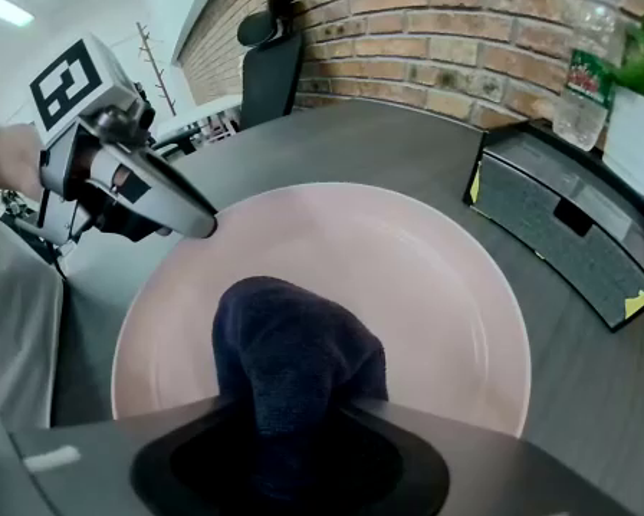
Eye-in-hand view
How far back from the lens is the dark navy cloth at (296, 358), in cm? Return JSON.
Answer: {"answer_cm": 8.4}
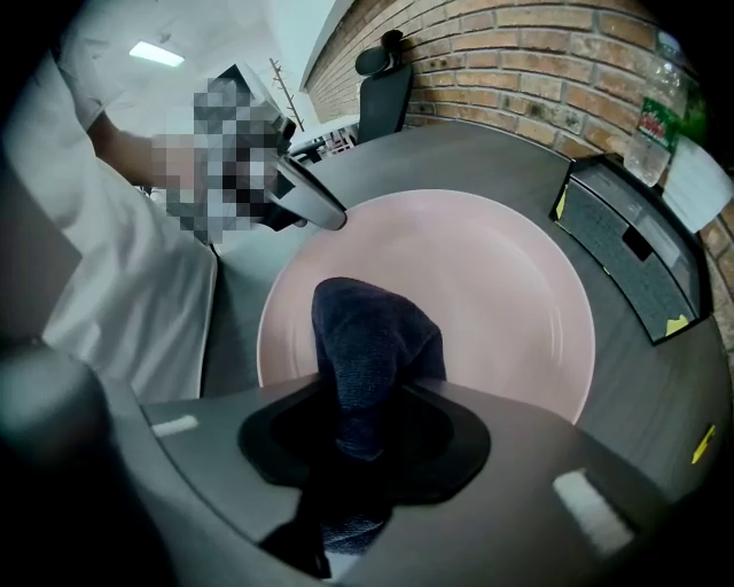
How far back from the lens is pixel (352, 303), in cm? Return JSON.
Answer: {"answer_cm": 10.6}
